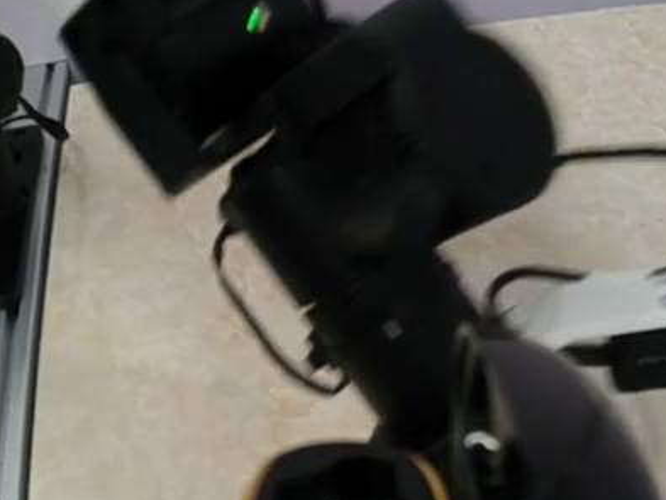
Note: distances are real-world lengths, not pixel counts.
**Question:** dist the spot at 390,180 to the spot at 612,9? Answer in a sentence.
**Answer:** The actual distance between the spot at 390,180 and the spot at 612,9 is close to 24.2 inches.

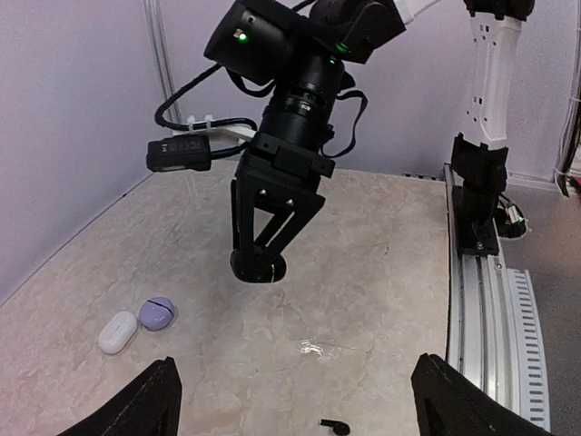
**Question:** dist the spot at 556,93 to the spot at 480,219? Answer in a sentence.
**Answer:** The actual distance between the spot at 556,93 and the spot at 480,219 is close to 14.3 inches.

